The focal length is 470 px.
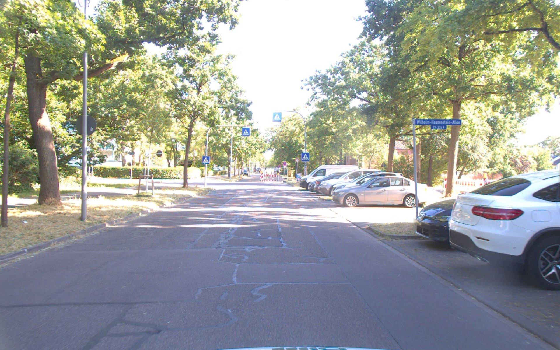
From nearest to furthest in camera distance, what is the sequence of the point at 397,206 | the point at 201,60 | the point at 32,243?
the point at 32,243 → the point at 201,60 → the point at 397,206

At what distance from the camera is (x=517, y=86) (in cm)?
2056

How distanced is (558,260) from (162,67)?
3635 centimetres

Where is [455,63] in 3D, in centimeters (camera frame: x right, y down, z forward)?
(950, -576, 2613)

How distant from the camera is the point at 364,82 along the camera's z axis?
106 ft

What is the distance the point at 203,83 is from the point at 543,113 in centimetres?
2385

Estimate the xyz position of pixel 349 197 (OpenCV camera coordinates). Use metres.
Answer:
(3.00, 1.11, 21.71)

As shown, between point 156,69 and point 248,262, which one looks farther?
point 156,69

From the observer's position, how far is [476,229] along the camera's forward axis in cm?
695

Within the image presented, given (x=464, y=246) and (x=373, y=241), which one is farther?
(x=373, y=241)

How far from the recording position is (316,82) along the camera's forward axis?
35272 mm

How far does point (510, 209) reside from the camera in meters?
6.55

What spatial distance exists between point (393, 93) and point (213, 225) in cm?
1562

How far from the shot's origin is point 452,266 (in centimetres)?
798

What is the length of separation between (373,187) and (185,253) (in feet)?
46.6

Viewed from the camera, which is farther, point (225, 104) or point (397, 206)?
point (225, 104)

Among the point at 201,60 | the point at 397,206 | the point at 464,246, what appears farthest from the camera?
the point at 397,206

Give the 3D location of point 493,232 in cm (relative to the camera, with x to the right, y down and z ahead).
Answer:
(296, 81, 665)

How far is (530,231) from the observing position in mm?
6491

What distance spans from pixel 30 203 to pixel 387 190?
1522 cm

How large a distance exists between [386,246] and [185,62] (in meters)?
11.7

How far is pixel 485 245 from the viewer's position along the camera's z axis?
6.78 metres

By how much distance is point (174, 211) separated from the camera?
1861cm
